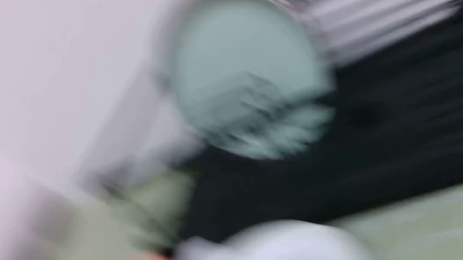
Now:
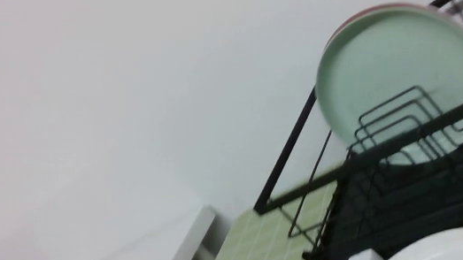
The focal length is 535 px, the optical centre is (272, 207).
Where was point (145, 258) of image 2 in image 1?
out of view
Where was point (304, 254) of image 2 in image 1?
[157, 247]
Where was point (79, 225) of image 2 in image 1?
out of view
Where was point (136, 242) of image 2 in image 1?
out of view
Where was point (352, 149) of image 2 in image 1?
[209, 140]
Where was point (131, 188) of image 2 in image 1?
out of view
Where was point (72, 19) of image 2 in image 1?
out of view
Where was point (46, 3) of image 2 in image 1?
out of view
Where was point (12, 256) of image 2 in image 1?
out of view
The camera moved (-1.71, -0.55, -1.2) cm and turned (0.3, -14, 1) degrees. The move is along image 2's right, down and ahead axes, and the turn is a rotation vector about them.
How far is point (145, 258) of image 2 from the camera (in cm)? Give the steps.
In image 1: out of view, so can't triangulate
Estimated depth ≈ 107.3 cm
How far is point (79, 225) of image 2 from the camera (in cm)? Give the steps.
In image 1: out of view, so can't triangulate
Estimated depth ≈ 125.2 cm
